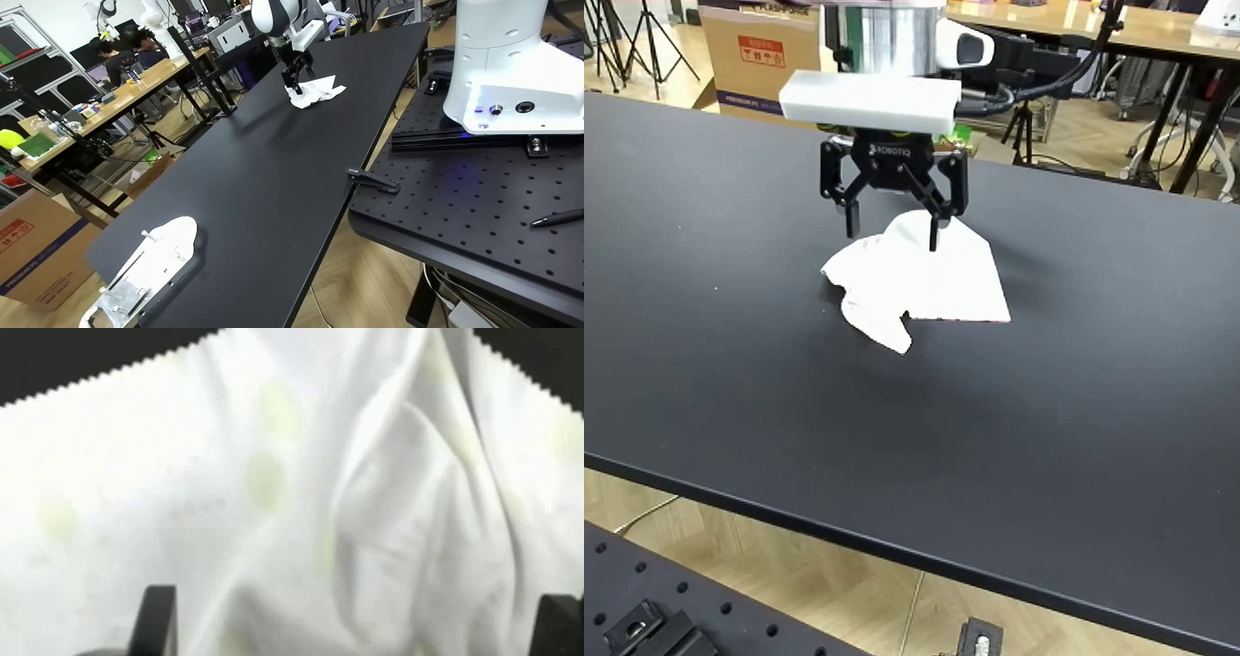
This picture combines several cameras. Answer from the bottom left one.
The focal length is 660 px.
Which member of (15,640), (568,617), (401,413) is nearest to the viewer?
(568,617)

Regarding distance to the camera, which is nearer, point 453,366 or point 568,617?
point 568,617

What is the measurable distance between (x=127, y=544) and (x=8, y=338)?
0.227 ft

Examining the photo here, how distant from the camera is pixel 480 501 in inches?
7.54

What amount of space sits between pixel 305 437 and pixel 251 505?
0.083 feet

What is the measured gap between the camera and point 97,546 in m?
0.20

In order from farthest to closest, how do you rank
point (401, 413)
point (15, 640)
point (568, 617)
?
point (15, 640) > point (401, 413) > point (568, 617)

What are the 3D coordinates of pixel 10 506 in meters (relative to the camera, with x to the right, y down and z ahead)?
(-0.087, 0.005, 0.198)

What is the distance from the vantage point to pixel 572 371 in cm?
19.4

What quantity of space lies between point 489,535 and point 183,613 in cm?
9.2

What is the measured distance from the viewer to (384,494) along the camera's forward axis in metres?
0.19

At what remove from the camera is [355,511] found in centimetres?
18.9

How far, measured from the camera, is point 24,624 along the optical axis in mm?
207

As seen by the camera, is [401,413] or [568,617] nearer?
[568,617]

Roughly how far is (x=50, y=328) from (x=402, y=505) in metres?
0.11

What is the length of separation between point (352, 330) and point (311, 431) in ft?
0.10

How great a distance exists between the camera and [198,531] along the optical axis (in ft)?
0.65

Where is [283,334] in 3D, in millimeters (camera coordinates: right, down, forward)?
(-3, -43, 184)

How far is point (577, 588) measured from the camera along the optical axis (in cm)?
19.6

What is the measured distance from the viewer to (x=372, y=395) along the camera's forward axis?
184mm

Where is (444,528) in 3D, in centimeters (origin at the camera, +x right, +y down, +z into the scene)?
(4.3, 1.1, 19.2)
